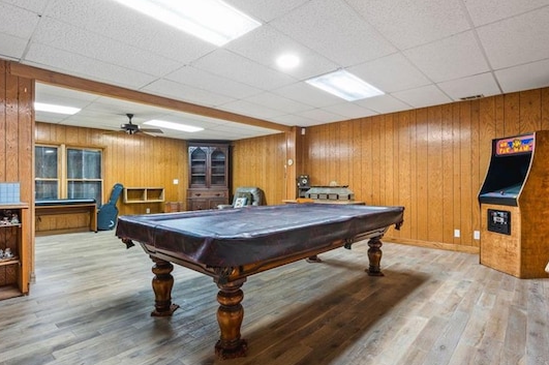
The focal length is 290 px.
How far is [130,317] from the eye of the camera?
2.42m

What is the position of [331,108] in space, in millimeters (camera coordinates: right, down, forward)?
(1021, -1325, 5050)

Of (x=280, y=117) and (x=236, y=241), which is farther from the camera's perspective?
(x=280, y=117)

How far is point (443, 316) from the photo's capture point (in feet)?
7.66

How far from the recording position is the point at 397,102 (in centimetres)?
463

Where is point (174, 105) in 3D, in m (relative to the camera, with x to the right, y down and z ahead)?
(-1.61, -1.24, 4.69)

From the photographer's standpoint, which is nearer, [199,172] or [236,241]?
[236,241]

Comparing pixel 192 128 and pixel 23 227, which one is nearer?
pixel 23 227

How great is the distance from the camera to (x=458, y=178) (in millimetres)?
4584

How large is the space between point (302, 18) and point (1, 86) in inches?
126

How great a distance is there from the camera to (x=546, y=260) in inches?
127

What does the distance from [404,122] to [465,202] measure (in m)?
1.70

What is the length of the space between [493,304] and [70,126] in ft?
27.0

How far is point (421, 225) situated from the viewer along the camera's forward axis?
5.00 meters

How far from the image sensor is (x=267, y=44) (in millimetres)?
2700

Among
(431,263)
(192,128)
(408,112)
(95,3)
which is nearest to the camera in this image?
(95,3)

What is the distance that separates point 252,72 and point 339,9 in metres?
1.50

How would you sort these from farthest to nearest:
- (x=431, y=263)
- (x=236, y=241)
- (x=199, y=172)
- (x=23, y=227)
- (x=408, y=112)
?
1. (x=199, y=172)
2. (x=408, y=112)
3. (x=431, y=263)
4. (x=23, y=227)
5. (x=236, y=241)

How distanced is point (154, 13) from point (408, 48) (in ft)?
7.49

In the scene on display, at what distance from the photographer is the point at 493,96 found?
421 cm

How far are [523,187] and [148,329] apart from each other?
4.18m

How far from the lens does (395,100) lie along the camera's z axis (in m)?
4.52

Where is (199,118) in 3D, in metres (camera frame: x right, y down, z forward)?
(-1.51, -1.29, 5.82)
